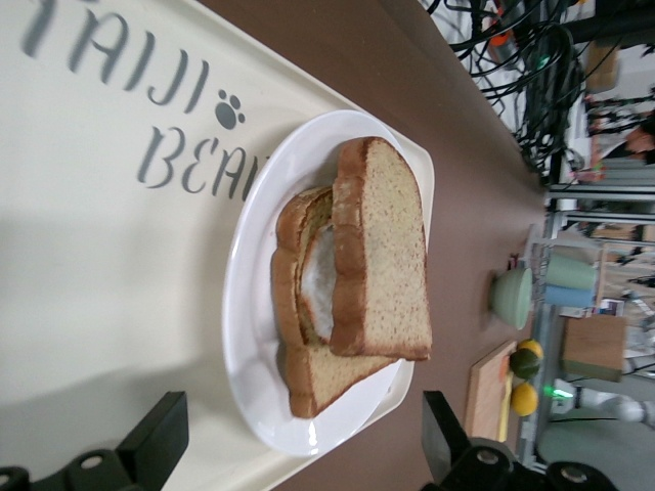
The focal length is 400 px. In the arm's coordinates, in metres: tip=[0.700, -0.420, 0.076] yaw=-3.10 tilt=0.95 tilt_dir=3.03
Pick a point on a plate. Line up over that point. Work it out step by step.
Plate: pixel (251, 348)
Going straight down, the gripper lands at: (232, 369)
Offset right in the picture ~ 0.021 m
Offset up in the picture ~ -0.001 m
Picture right, in the arm's axes = (cos(yaw), sin(yaw)) = (cos(-3.10), sin(-3.10)) = (-0.999, -0.042)
Picture up, in the arm's axes = (-sin(yaw), cos(yaw)) = (0.042, -0.999)
Move = offset right * picture right + offset up * picture up = 0.021 * (-0.999, -0.042) + (-0.001) * (0.042, -0.999) = (-0.021, 0.000) m
Goal = tip + move = (0.700, -0.420) + (-0.021, 0.000) = (0.679, -0.420) m
Distance to move = sqrt((-0.021)**2 + 0.000**2) = 0.021 m
Lined up to begin with (within 0.02 m)? 0.021 >= 0.02, so no
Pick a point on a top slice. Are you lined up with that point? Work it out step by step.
Top slice: pixel (389, 256)
Going straight down, the gripper lands at: (232, 369)
Offset right in the picture ~ 0.105 m
Offset up in the picture ~ 0.038 m
Picture right, in the arm's axes = (cos(yaw), sin(yaw)) = (cos(-3.10), sin(-3.10)) = (-0.999, -0.042)
Picture up, in the arm's axes = (-sin(yaw), cos(yaw)) = (0.042, -0.999)
Move = offset right * picture right + offset up * picture up = 0.105 * (-0.999, -0.042) + 0.038 * (0.042, -0.999) = (-0.103, -0.042) m
Goal = tip + move = (0.700, -0.420) + (-0.103, -0.042) = (0.597, -0.462) m
Distance to move = sqrt((-0.103)**2 + (-0.042)**2) = 0.111 m
Lined up (within 0.02 m)? 0.111 >= 0.02, so no
